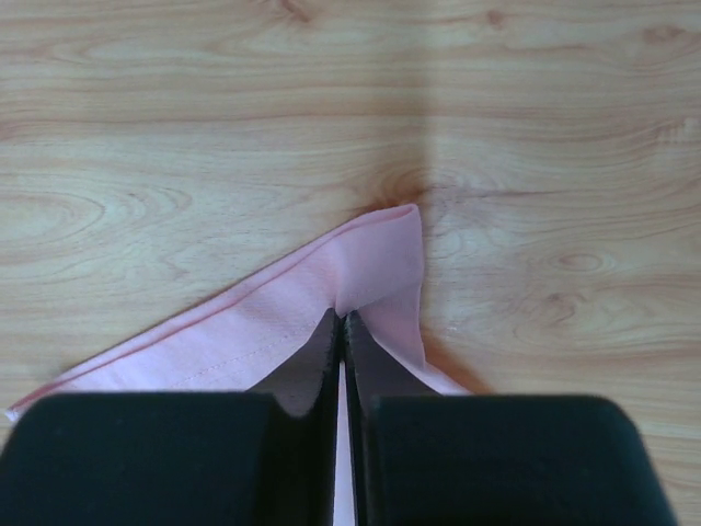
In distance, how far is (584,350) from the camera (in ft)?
0.49

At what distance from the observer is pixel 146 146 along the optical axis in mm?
133

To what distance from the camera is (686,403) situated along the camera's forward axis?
0.15m

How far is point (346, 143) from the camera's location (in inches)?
5.07

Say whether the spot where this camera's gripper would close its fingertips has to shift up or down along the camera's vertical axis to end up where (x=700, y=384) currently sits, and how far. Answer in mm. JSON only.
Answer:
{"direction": "down", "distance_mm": 24}

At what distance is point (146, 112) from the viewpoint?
0.425 feet

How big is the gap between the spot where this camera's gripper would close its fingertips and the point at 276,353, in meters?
0.03

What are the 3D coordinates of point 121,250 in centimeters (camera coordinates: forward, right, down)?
(14.8, -7.9, -0.4)

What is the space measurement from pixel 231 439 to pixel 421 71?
0.12 m

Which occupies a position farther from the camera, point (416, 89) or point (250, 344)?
point (250, 344)

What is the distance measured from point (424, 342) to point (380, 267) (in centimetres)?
3.4

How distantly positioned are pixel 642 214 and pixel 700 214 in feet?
0.06

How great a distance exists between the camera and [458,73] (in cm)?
12.0

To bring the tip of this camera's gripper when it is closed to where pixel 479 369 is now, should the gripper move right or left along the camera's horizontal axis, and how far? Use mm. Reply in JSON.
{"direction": "right", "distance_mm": 50}

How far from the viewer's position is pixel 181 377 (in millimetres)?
164

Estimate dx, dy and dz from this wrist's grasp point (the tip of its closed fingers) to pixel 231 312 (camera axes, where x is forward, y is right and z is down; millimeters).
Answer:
(4, -40, -2)

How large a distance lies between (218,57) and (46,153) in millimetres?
67

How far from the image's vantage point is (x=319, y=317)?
0.492 feet

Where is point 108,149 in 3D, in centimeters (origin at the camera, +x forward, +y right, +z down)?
(13.5, -7.6, -3.6)

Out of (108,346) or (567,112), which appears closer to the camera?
(567,112)

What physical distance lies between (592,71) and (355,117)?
0.220 ft

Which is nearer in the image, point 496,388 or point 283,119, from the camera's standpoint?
point 283,119

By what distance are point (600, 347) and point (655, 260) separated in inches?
1.37

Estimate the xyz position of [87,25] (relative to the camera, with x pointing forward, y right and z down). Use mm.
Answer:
(122, -75, -68)

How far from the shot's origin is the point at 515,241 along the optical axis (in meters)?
0.14
